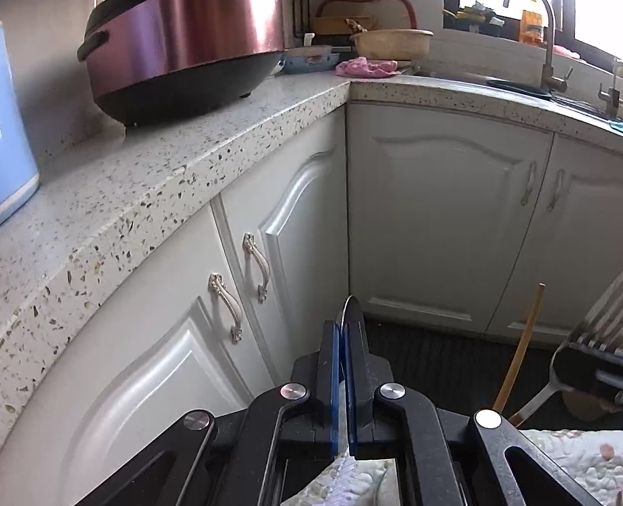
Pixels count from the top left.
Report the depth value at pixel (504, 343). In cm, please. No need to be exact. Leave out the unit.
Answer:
87
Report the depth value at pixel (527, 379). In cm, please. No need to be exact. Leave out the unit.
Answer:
75
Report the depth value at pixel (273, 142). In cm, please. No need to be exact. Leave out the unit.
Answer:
34
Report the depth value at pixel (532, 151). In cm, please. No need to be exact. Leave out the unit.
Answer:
50
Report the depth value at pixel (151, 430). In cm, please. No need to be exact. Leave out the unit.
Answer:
23
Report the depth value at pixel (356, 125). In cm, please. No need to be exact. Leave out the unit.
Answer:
63
